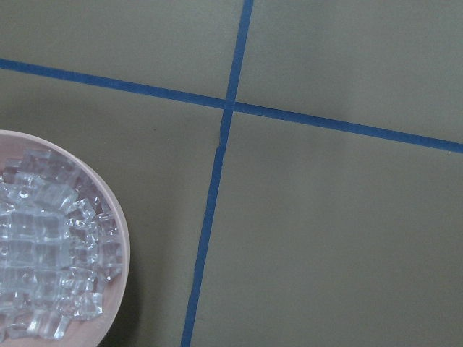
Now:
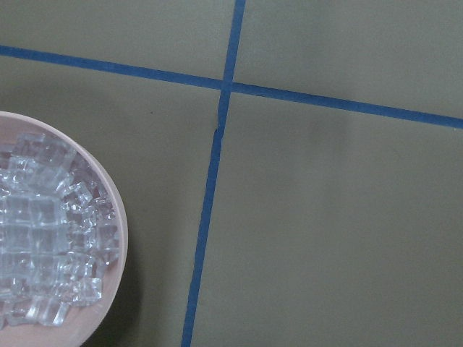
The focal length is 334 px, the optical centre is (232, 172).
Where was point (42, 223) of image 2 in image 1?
[46, 238]
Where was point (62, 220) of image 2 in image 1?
[65, 236]
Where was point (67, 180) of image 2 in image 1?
[72, 197]
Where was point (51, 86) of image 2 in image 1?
[57, 101]
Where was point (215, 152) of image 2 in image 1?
[216, 170]
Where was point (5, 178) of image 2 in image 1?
[10, 193]
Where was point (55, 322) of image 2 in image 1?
[55, 336]
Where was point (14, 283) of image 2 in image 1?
[15, 297]
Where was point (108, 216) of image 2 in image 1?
[110, 232]
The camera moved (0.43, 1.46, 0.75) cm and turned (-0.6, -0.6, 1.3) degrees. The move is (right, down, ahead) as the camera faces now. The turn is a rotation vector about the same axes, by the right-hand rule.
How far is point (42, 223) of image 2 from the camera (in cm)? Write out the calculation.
Match in image 1: (46, 238)
Lens distortion: small
Corrected for the turn = (46, 238) rotated by (0.6, 0.6, -1.3) degrees = (52, 238)
Parallax in y = 238 − 223 = 15 px
Pixels from centre = 238 − 172 = 66 px
Depth = (focal length × move down − pixels from centre × move ahead) ÷ parallax = (334 × 1.46 − 66 × 0.75) ÷ 15 = (487.64 − 49.5) ÷ 15 = 438.14 ÷ 15 = 29.2 cm
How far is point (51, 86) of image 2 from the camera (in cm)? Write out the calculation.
Match in image 1: (57, 101)
Lens distortion: small
Corrected for the turn = (57, 101) rotated by (0.6, 0.6, -1.3) degrees = (59, 102)
Parallax in y = 102 − 86 = 16 px
Pixels from centre = 102 − 172 = -70 px
Depth = (focal length × move down − pixels from centre × move ahead) ÷ parallax = (334 × 1.46 − (-70) × 0.75) ÷ 16 = (487.64 − (-52.5)) ÷ 16 = 540.14 ÷ 16 = 33.8 cm
